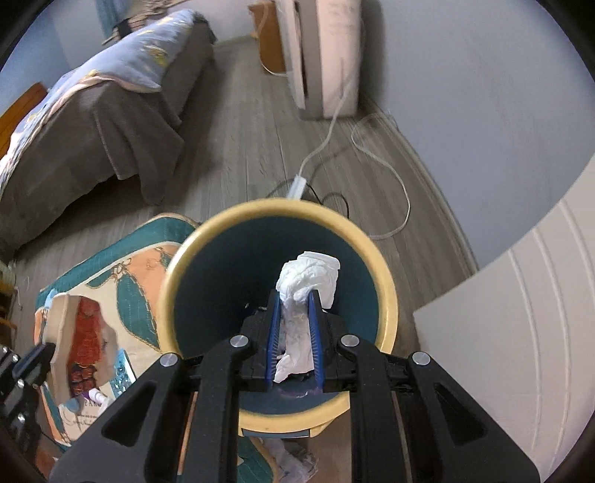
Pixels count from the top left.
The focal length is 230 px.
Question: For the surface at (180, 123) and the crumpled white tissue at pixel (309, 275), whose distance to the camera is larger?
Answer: The surface at (180, 123).

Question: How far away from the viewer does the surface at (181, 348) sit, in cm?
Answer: 20.4 cm.

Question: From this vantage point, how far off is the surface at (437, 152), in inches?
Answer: 17.8 in.

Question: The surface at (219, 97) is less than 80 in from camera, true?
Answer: Yes.

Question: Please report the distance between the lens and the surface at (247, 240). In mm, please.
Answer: 293 mm.

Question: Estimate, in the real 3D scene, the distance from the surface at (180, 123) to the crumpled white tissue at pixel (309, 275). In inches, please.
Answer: 35.3 in.

